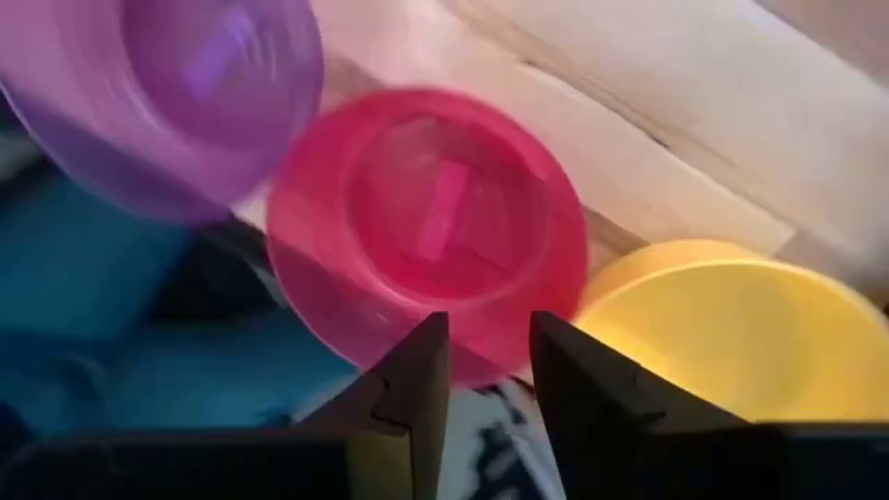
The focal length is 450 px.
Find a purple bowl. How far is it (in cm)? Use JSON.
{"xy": [174, 97], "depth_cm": 20.6}
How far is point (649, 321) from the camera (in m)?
0.21
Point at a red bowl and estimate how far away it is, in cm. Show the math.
Position in the image: (424, 224)
Endpoints: (267, 206), (586, 261)
Apparent size = √((586 - 267)² + (261 - 206)²) = 324 px
Real size ≈ 13.9 cm
Distance = focal length · real size / apparent size = 450 · 13.9 / 324 = 19.3 cm
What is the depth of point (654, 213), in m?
0.20
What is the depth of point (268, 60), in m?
0.19
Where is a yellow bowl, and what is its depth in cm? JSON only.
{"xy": [736, 334], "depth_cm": 19.8}
